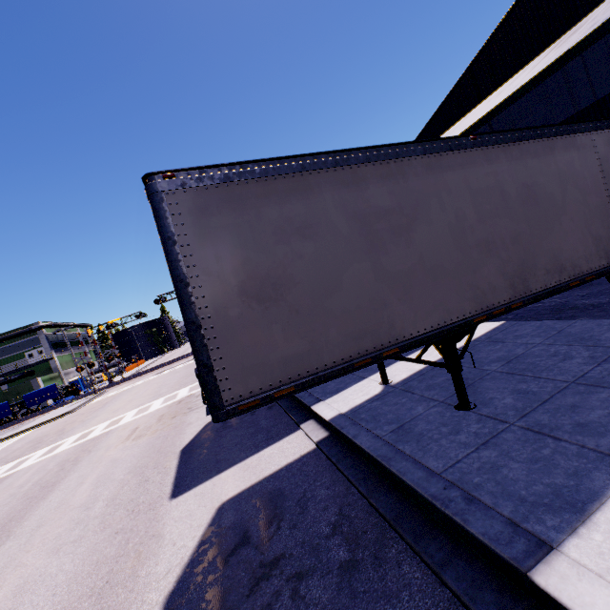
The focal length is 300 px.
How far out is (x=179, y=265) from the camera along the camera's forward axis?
11.1 ft

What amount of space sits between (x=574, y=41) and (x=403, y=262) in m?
8.07

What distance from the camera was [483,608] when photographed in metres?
2.31

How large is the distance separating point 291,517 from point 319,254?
356 centimetres

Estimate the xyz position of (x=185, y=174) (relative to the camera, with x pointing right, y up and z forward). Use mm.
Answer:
(-1374, 1495, 3504)

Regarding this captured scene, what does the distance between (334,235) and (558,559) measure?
11.8ft

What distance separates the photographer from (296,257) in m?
3.79

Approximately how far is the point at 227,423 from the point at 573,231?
918 centimetres

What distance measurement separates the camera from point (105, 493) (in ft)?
23.9

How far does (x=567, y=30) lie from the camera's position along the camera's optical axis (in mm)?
11062

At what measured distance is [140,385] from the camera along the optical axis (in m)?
29.3

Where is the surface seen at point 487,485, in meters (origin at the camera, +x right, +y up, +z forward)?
(1.88, -1.86, 3.13)

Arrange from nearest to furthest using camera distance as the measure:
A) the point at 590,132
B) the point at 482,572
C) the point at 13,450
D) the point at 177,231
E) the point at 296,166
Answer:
the point at 482,572, the point at 177,231, the point at 296,166, the point at 590,132, the point at 13,450

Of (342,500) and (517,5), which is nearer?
(342,500)

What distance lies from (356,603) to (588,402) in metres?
3.53

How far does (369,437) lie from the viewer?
4816 millimetres

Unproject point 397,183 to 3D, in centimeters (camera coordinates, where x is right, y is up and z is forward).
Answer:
(132, 172, 433)

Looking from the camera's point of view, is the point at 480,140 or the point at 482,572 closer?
the point at 482,572

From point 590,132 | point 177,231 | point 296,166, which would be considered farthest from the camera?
point 590,132

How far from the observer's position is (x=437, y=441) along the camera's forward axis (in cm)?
412

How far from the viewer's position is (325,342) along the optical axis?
3.83 meters

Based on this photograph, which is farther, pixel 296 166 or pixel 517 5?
pixel 517 5

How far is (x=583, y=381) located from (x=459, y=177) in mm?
3385
